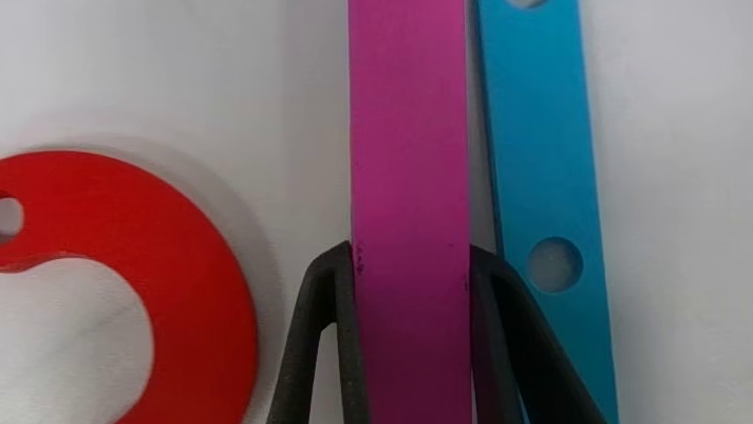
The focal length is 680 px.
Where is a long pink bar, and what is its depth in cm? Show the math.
Pixel: (408, 4)
Edges: (356, 263), (468, 261)
Size in pixels = sqrt((468 - 356)^2 + (263 - 261)^2) = 112 px
True size: about 1.8 cm
Distance = focal length * true size / size in pixels = 680 * 1.8 / 112 = 10.9 cm
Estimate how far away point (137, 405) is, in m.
0.119
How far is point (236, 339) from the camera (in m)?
0.120
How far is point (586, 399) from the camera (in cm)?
8.8
